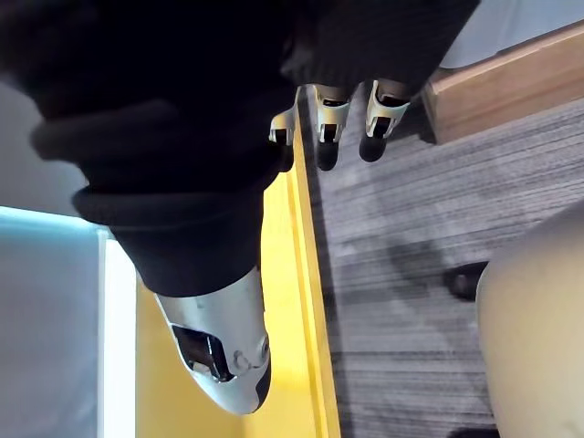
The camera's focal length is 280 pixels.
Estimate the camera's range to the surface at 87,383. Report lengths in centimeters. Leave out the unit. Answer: 77.7
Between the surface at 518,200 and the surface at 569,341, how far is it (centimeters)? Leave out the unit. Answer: 51.5
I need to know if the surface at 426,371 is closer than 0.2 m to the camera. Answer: No
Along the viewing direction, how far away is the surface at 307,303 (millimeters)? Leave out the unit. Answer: 515
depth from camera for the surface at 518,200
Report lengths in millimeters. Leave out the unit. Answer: 509
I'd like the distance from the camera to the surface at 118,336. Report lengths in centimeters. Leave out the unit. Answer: 82.6
